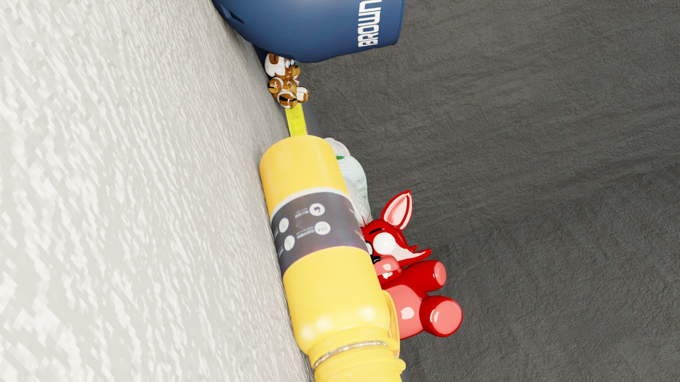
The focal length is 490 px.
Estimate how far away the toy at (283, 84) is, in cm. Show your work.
Opposite edges: (269, 53), (291, 108)
True size ≈ 10.2 cm
Size in the image = √((291 - 269)² + (108 - 53)²) = 59 px
Distance = focal length · true size / size in the image = 490 · 10.2 / 59 = 84.7 cm
